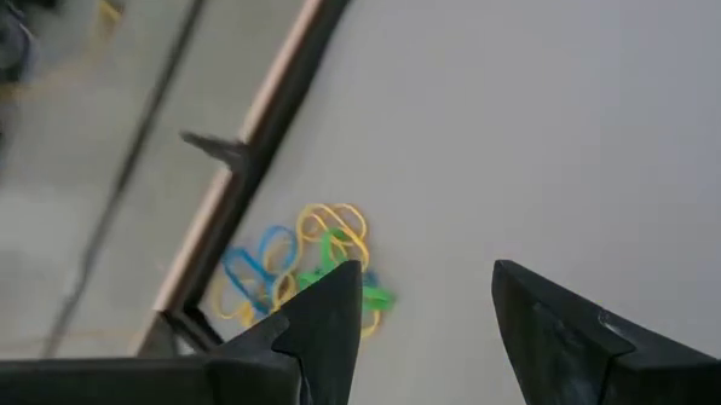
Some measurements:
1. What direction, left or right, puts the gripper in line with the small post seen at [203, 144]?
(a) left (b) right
a
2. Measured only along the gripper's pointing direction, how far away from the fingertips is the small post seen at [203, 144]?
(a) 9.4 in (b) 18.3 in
a
